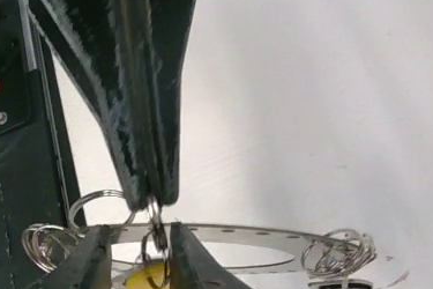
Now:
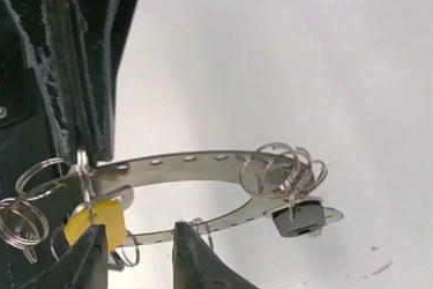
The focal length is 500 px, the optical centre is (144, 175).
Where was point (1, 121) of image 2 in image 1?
[2, 127]
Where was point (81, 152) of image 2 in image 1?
moved
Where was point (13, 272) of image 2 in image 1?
[16, 282]
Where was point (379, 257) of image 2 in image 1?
[394, 267]
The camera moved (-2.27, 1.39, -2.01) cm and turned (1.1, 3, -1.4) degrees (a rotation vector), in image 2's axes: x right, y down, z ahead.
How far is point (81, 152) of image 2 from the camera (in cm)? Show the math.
In image 1: it moved, so can't triangulate
Depth by eye ≈ 15.2 cm
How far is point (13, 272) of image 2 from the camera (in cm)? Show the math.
In image 1: (16, 282)
Lens distortion: small
Without the rotation = (16, 282) rotated by (-1.1, -3, 1.4) degrees = (-16, 290)
Parallax in x = -16 − 13 = -29 px
Pixels from centre = -16 − 144 = -160 px
Depth = (focal length × move right − pixels from centre × move ahead) ÷ parallax = (500 × (-2.27) − (-160) × (-2.01)) ÷ (-29) = (-1135 − 321.6) ÷ (-29) = -1456.6 ÷ (-29) = 50.2 cm
